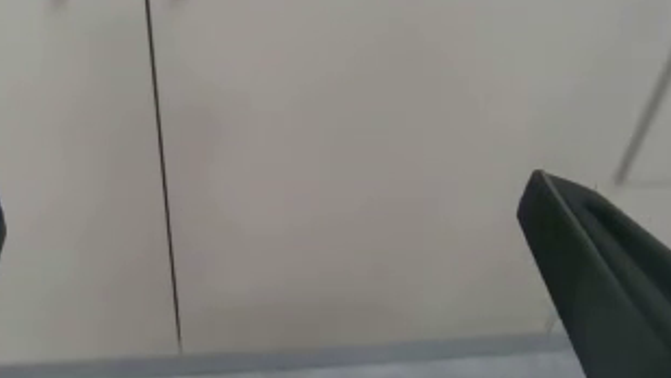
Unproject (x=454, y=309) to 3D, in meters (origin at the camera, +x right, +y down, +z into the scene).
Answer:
(0.119, 0.125, 0.753)

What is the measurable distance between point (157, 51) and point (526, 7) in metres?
0.26

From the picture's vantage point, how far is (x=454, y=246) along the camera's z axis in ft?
2.26

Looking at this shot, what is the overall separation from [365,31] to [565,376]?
0.57 m

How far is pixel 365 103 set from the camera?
55.8cm

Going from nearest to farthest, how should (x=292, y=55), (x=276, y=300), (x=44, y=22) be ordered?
(x=44, y=22) < (x=292, y=55) < (x=276, y=300)

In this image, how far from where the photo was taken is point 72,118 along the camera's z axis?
0.51 metres

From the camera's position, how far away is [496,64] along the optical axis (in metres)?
0.56

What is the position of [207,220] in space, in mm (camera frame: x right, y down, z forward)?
(-112, 27, 602)

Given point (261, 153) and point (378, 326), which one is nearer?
point (261, 153)

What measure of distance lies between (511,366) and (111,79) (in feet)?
2.06

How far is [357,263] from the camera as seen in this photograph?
2.227ft

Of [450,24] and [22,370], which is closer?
[450,24]

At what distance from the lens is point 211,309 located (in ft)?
2.23

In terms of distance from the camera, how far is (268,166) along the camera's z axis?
57.9 centimetres

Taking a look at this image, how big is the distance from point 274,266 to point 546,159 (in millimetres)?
253

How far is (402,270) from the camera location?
27.41 inches

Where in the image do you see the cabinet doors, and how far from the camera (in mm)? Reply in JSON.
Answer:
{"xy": [387, 92], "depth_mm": 557}
